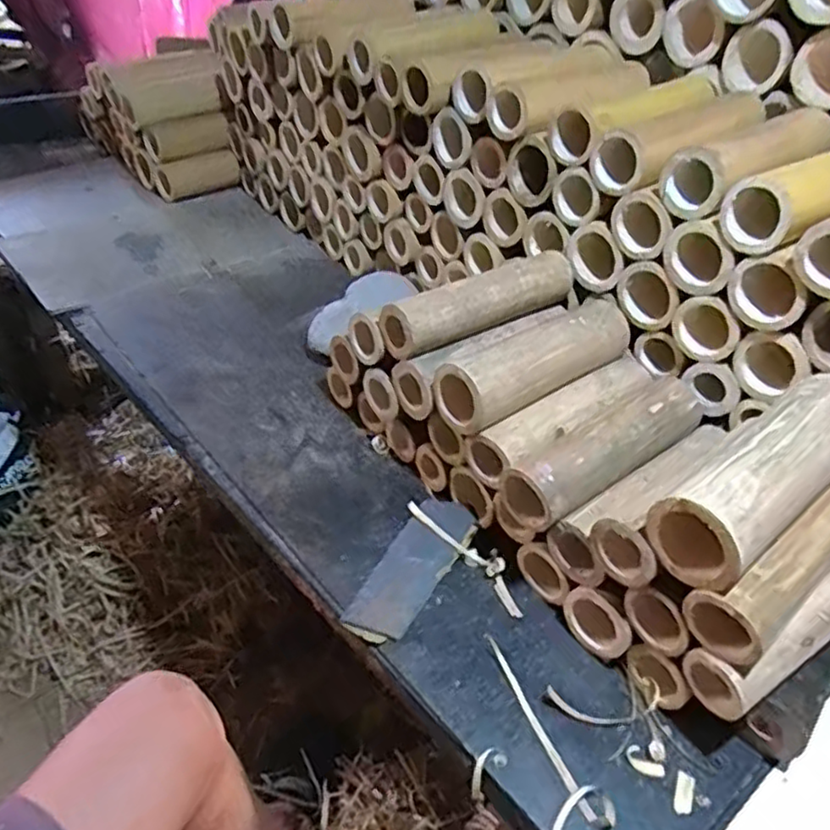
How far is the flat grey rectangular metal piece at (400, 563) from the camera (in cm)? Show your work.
Endpoints: (459, 504), (363, 639)
Actual span ~ 13.1 cm
Span in the image = sqrt((459 - 363)**2 + (639 - 504)**2) = 166 px
Focal length ~ 670 px
Depth = focal length * actual span / span in the image = 670 * 13.1 / 166 = 52.9 cm
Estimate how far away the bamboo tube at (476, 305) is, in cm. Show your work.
Endpoints: (382, 338), (571, 269)
Actual span ~ 17.0 cm
Span in the image = sqrt((571 - 382)**2 + (338 - 269)**2) = 201 px
Depth = focal length * actual span / span in the image = 670 * 17.0 / 201 = 56.7 cm
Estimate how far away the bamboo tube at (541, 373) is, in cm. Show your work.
Endpoints: (436, 408), (627, 323)
Actual span ~ 17.1 cm
Span in the image = sqrt((627 - 436)**2 + (408 - 323)**2) = 209 px
Depth = focal length * actual span / span in the image = 670 * 17.1 / 209 = 54.8 cm
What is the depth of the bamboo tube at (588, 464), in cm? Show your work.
Endpoints: (509, 512), (691, 390)
Actual span ~ 16.5 cm
Span in the image = sqrt((691 - 509)**2 + (512 - 390)**2) = 219 px
Depth = focal length * actual span / span in the image = 670 * 16.5 / 219 = 50.5 cm
